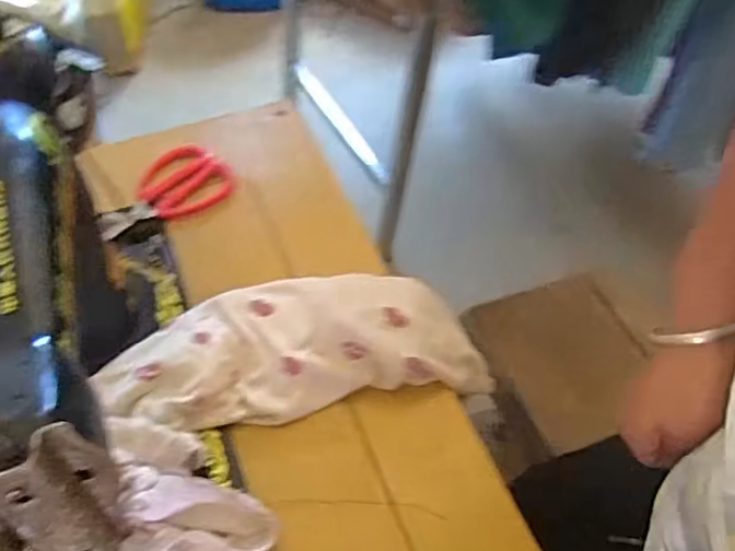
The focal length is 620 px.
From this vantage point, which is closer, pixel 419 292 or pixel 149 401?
pixel 149 401

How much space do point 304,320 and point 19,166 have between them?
0.215 meters

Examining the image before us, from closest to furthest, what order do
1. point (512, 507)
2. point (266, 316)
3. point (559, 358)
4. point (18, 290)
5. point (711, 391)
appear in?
point (18, 290)
point (711, 391)
point (512, 507)
point (266, 316)
point (559, 358)

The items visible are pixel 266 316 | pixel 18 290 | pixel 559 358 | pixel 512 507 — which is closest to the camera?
pixel 18 290

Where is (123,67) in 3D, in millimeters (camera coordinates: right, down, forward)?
(-760, -633, 1937)

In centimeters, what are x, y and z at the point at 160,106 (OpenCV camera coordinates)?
(-54.7, -43.3, 164.1)

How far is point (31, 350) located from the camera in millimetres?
271

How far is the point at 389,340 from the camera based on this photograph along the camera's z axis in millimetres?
468

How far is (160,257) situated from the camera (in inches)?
20.95

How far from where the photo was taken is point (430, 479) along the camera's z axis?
423 millimetres

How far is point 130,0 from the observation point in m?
1.963

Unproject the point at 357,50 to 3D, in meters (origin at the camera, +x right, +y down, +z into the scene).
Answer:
(-0.050, -0.661, 2.035)

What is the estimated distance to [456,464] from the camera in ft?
1.418

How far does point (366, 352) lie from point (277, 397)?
7.4 centimetres

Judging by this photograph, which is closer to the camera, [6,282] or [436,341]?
[6,282]

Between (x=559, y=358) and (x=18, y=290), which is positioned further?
(x=559, y=358)

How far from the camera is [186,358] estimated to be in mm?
429

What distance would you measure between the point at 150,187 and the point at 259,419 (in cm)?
26.9

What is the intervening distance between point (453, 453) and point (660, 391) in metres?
0.130

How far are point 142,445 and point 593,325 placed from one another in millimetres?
680

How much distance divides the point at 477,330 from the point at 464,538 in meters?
0.473

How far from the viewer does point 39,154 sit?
36.2 centimetres

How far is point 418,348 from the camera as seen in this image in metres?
0.476
